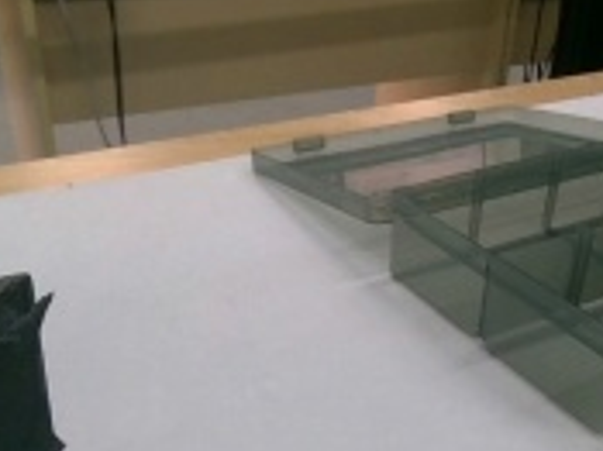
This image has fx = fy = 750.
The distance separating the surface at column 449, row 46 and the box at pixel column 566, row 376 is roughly 167.8 centimetres.
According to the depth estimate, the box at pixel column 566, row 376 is 25.1 centimetres from the camera.
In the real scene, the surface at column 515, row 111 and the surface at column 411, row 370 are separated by 32.1 centimetres, point to point.
